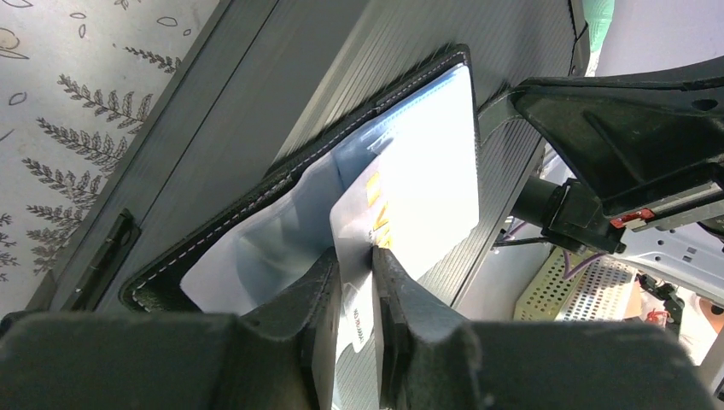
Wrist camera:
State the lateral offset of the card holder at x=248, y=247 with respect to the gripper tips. Left: 3.5 centimetres
